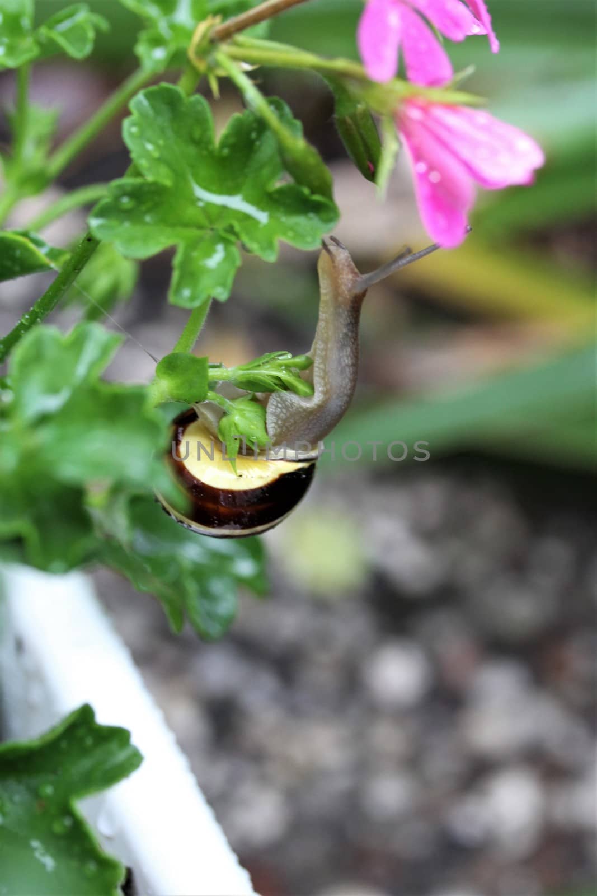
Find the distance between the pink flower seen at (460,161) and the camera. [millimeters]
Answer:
182
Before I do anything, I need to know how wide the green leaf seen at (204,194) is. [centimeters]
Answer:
3.0
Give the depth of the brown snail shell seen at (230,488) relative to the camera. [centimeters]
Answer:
21.0
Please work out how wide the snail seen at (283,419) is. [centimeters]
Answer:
1.7
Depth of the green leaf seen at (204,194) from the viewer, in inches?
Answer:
8.0
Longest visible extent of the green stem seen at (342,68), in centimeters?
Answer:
3.4
